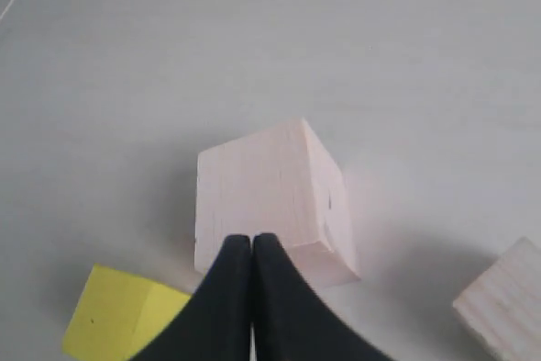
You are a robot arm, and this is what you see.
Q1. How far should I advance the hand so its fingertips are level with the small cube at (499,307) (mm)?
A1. 71 mm

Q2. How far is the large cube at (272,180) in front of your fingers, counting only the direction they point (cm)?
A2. 14.7 cm

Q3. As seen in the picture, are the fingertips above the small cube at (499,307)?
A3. yes

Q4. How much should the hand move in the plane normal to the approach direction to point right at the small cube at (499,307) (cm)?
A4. right 11.8 cm and down 7.3 cm

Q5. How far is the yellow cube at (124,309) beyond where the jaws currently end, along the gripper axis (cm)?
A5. 14.9 cm

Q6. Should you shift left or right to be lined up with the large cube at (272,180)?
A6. right

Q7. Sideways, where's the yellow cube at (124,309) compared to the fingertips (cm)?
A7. left 8.2 cm

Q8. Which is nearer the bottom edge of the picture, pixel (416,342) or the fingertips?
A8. pixel (416,342)

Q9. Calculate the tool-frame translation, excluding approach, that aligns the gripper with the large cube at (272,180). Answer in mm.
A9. right 16 mm and down 43 mm

